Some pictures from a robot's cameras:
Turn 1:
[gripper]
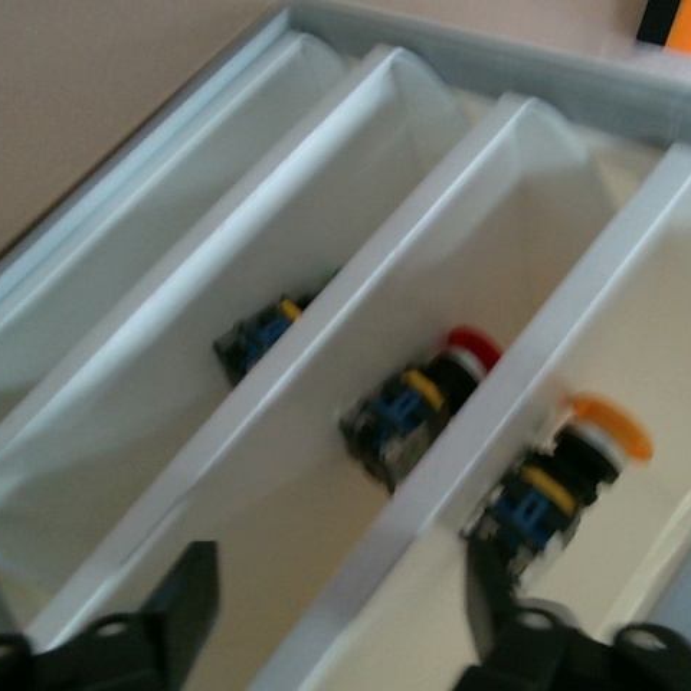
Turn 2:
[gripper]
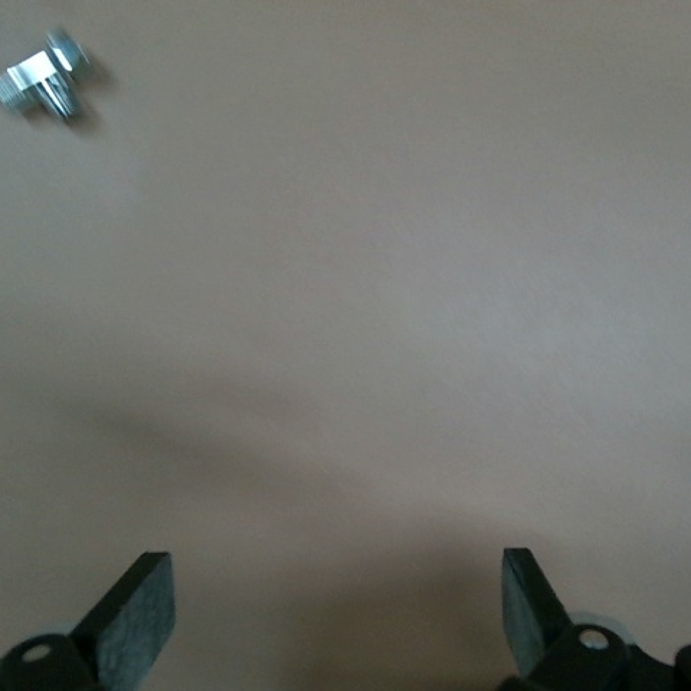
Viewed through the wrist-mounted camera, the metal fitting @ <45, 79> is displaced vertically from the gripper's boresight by 21.2 centimetres up.
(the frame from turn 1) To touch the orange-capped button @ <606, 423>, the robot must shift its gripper 9.9 centimetres to the right, 3.0 centimetres up and 5.4 centimetres forward.
